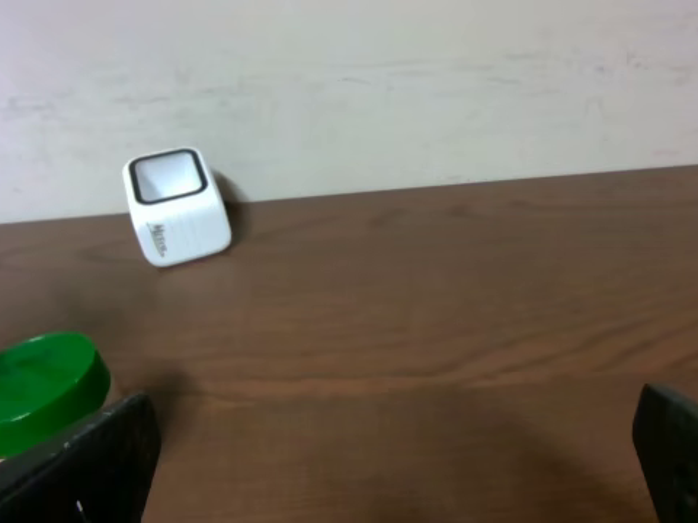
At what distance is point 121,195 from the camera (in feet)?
2.070

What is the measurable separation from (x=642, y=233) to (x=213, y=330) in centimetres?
41.2

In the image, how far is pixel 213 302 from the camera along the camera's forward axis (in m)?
0.435

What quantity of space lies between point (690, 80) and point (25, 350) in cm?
68.2

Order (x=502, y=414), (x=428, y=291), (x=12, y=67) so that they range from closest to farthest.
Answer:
(x=502, y=414), (x=428, y=291), (x=12, y=67)

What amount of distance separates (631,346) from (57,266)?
0.558 metres

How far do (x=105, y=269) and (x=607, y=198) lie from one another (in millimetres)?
555

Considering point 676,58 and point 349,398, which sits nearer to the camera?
point 349,398

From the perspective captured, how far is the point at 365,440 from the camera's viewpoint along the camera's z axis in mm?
284

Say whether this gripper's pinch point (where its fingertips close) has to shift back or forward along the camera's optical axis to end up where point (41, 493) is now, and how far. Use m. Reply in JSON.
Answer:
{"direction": "back", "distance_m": 0.027}

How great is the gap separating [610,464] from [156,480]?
0.843 ft

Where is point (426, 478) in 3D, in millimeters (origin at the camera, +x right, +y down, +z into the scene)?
(43, 120, 256)

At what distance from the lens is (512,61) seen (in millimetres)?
522

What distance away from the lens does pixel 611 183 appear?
0.548 metres

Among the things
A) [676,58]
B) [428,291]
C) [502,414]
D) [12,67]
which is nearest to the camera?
[502,414]

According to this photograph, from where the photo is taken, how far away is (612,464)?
245 millimetres

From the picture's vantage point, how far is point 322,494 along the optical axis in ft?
0.847

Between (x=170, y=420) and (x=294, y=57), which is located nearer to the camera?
(x=170, y=420)

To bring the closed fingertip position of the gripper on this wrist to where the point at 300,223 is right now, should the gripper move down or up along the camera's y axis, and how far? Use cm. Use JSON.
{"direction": "up", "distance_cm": 7.9}

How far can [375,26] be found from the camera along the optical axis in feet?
1.676

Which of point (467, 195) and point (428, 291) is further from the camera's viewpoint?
point (467, 195)

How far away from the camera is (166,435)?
1.021ft

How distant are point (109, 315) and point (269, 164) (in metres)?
0.261

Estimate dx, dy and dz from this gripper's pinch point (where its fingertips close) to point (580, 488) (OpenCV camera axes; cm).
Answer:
(11.4, 8.5, 14.3)

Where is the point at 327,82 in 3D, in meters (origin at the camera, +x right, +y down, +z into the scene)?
(-0.023, -0.206, 0.544)

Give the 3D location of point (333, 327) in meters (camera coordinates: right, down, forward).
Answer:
(-0.011, 0.053, 0.381)

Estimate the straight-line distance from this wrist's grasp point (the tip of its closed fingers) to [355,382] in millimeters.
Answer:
236
